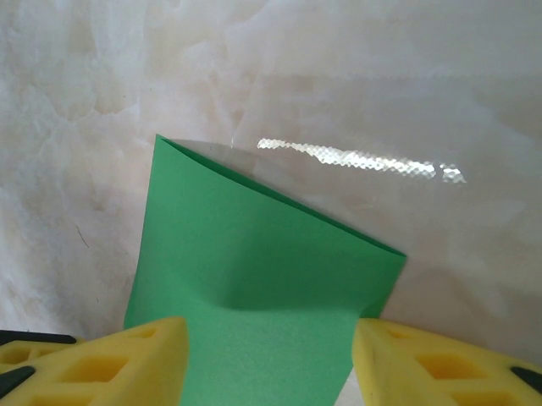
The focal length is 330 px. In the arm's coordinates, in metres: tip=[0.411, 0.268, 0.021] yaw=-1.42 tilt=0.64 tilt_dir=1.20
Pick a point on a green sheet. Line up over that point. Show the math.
Green sheet: at (272, 282)
Where the gripper would land: (292, 317)
Error right in the image ≈ -0.007 m
Error up in the image ≈ 0.010 m
Image right, in the arm's axes = (cos(yaw), sin(yaw)) = (cos(-1.42), sin(-1.42)) = (0.150, -0.989)
Image up, in the arm's axes = (-sin(yaw), cos(yaw)) = (0.989, 0.150)
Move = error right · image right + error up · image up = -0.007 · (0.150, -0.989) + 0.010 · (0.989, 0.150) = (0.009, 0.008) m
New position = tip + move = (0.411, 0.268) + (0.009, 0.008) = (0.420, 0.276) m
Distance to move = √(0.009² + 0.008²) = 0.012 m
Lined up already (within 0.02 m)? 0.012 < 0.02, so yes
